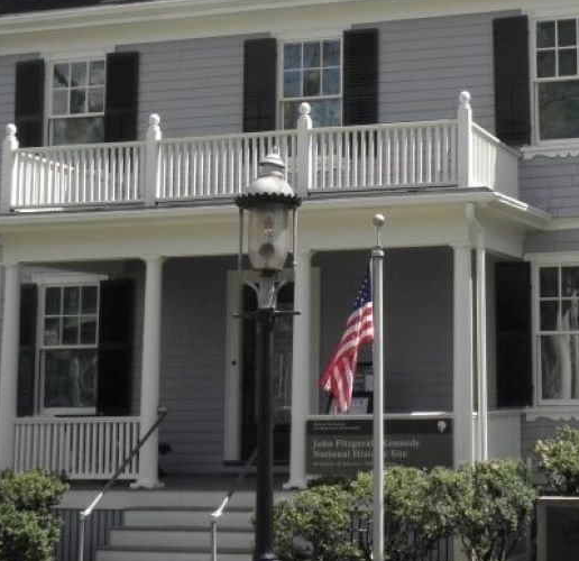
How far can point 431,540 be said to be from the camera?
13.3 meters

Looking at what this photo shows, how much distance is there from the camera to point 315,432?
15.4 metres

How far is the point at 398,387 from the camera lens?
17445 mm

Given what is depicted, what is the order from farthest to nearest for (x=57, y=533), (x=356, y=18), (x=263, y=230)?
(x=356, y=18) > (x=57, y=533) > (x=263, y=230)

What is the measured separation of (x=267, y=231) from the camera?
1000cm

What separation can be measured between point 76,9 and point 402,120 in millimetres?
4770

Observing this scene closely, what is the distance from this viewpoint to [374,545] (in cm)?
1200

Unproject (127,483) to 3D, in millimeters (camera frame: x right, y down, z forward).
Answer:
(-1918, 2399, 16873)

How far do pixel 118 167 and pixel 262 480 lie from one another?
8.42 m

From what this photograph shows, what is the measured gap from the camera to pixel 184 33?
18.8 m

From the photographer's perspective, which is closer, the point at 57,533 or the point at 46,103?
the point at 57,533

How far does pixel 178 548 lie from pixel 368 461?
7.39 feet

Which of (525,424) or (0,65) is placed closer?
(525,424)

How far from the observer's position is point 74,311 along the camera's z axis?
755 inches

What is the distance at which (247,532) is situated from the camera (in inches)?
600

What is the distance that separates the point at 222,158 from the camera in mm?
16569

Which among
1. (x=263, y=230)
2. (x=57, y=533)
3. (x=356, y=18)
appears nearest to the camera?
(x=263, y=230)

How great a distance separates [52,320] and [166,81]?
3.60 metres

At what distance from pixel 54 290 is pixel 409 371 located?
16.9 feet

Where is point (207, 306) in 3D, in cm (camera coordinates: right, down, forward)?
(-110, 35, 1878)

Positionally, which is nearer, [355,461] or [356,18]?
[355,461]

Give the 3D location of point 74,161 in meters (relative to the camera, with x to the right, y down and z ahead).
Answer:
(-2.67, -1.49, 17.45)

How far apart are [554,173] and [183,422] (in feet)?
19.4
